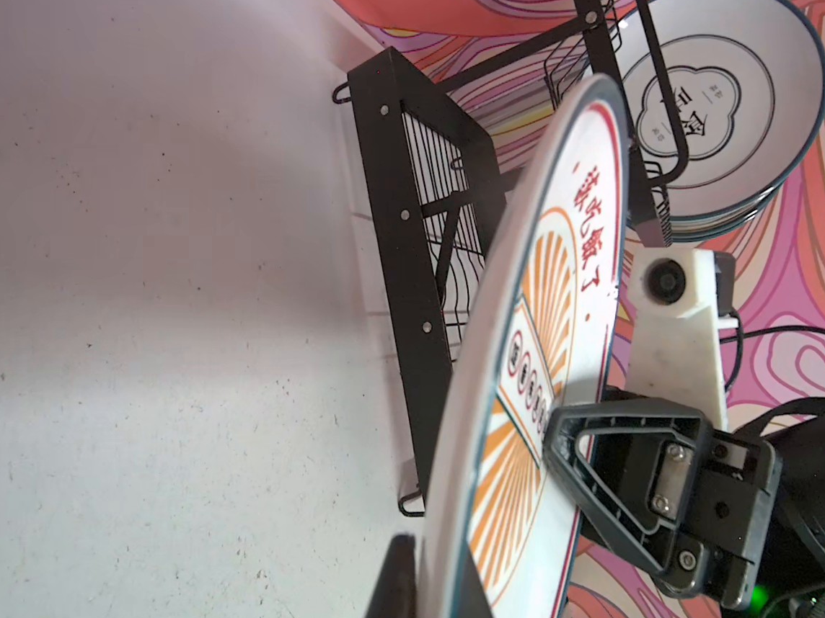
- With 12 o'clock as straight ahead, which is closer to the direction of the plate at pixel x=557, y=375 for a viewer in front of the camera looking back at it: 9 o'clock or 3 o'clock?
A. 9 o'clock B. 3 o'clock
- A
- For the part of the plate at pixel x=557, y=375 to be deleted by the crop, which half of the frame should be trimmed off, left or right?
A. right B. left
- A
